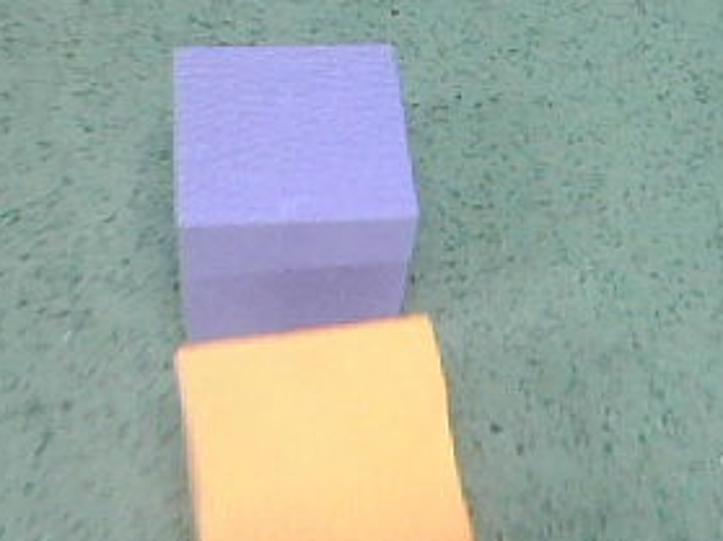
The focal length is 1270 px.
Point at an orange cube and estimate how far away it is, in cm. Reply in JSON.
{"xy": [322, 456], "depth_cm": 27.2}
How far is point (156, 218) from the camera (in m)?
0.379
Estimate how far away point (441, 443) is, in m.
0.276
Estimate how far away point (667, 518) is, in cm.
33.8
